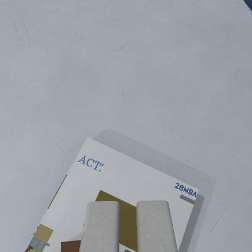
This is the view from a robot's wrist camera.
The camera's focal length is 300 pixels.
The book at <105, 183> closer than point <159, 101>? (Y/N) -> Y
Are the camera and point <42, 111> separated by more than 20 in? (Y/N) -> N
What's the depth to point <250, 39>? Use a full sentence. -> Looking through the camera, point <250, 39> is about 0.413 m away.
